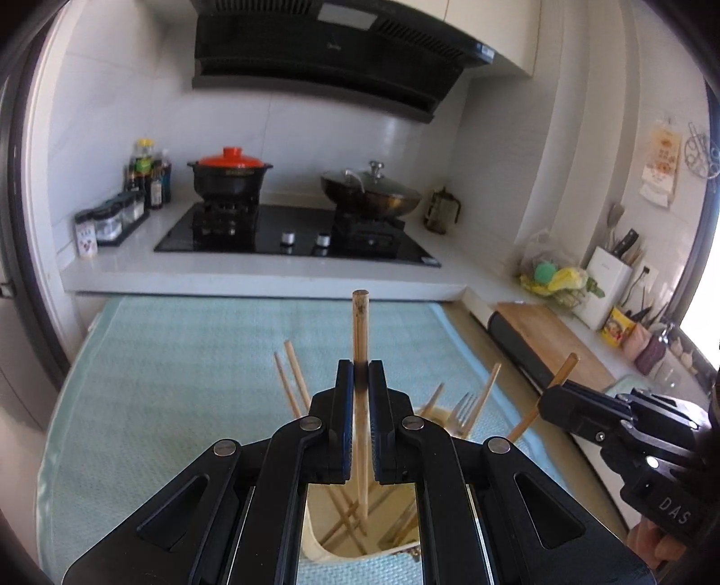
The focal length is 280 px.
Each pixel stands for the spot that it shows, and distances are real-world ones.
distance from the point at column 279, row 259 to the point at column 393, row 316? Reply in plain English. Approximately 28.0 cm.
Out of the point at column 279, row 259 and the point at column 224, row 330, which one is the farther away? Reply in plain English. The point at column 279, row 259 is the farther one.
Given the point at column 400, row 432 and the point at column 271, row 297, return the one farther from the camera. Reply in plain English. The point at column 271, row 297 is further.
